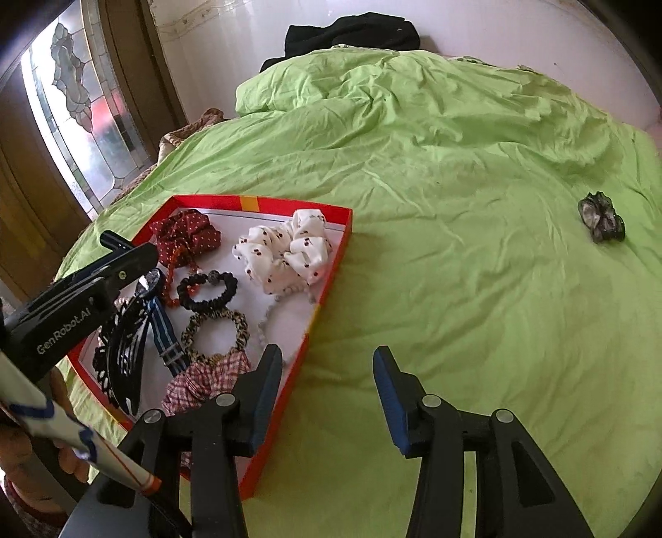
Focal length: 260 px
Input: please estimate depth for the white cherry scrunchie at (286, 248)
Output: 23 cm
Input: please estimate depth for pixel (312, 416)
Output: 16 cm
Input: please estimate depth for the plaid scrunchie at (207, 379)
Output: 15 cm
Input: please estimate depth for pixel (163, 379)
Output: 18 cm
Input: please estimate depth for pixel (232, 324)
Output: 20 cm
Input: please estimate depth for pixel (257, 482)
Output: 13 cm
